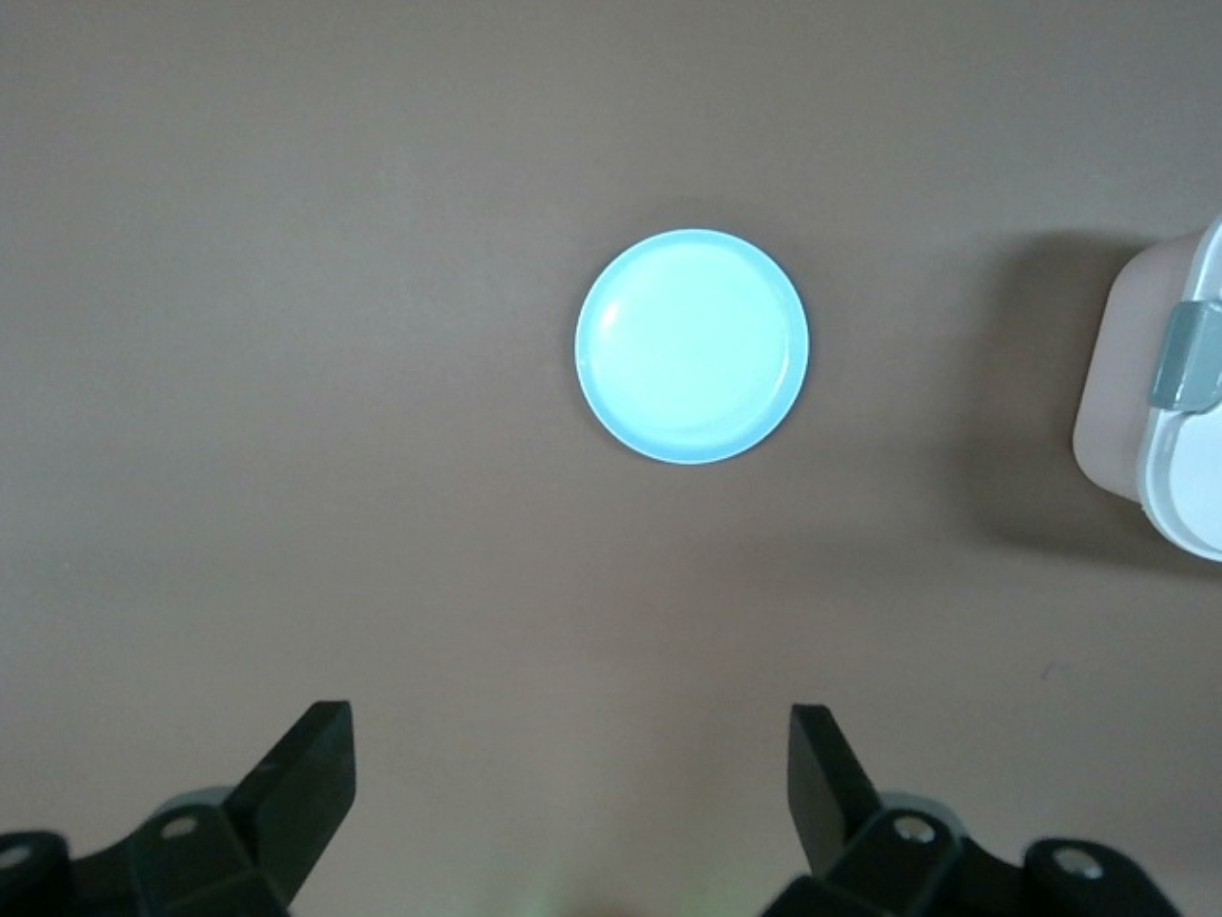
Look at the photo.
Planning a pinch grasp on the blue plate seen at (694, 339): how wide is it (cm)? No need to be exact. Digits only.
19

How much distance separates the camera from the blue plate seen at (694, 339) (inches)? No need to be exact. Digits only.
24

